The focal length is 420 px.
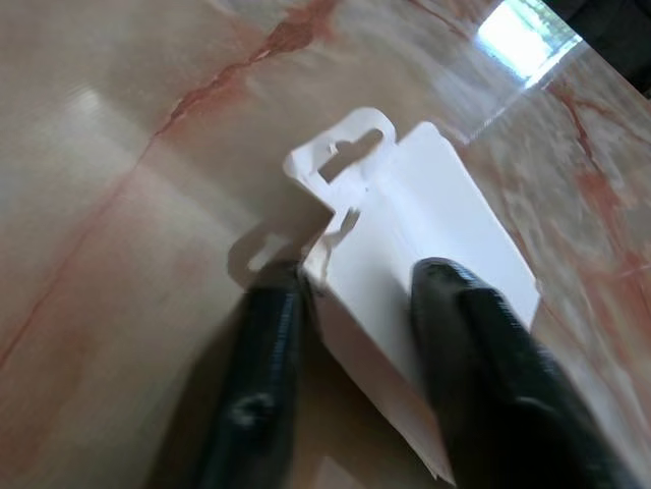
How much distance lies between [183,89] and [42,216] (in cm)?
6.3

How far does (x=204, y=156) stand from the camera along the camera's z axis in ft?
0.401

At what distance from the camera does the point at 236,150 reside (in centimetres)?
13.0

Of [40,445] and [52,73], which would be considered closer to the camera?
[40,445]

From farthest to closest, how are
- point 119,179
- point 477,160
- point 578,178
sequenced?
point 578,178, point 477,160, point 119,179

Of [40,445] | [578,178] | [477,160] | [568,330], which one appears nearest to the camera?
[40,445]

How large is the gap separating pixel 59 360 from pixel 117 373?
0.011 meters

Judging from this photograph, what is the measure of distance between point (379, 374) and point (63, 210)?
0.080 m

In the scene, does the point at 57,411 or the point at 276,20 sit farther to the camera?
the point at 276,20

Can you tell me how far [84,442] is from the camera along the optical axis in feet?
0.244

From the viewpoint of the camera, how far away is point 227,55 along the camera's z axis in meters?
0.155

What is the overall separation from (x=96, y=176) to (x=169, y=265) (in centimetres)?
2.9

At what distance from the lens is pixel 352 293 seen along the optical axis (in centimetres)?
9.5

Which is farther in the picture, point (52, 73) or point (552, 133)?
point (552, 133)

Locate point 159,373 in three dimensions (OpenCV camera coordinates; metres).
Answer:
(-0.035, 0.028, 0.086)

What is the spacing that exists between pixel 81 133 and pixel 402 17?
0.232 m

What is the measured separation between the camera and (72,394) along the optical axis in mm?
77

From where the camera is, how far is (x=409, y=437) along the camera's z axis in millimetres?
99

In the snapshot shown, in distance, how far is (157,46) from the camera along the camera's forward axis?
0.138m

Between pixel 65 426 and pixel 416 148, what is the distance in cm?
12.6

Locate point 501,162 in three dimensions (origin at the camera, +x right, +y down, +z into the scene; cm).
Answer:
(9.8, -4.3, 23.2)

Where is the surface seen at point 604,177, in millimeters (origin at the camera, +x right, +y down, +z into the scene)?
(206, -45, 306)

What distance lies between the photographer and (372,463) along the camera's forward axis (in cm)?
9.4
